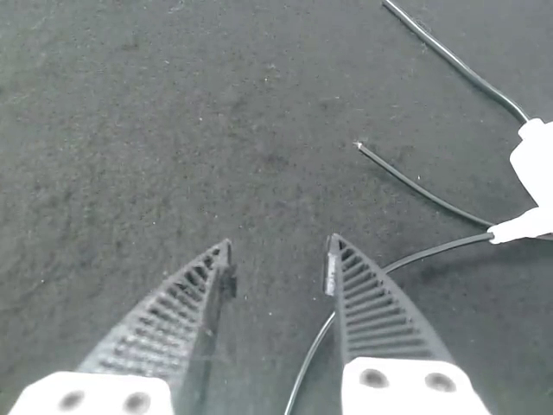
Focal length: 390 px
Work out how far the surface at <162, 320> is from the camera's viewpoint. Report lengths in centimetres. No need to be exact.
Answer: 10 centimeters
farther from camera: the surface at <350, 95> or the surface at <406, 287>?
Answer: The surface at <350, 95>
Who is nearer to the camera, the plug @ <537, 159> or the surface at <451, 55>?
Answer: The plug @ <537, 159>
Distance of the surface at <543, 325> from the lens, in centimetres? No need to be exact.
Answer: 17 centimeters
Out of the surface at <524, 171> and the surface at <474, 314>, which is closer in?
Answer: The surface at <474, 314>
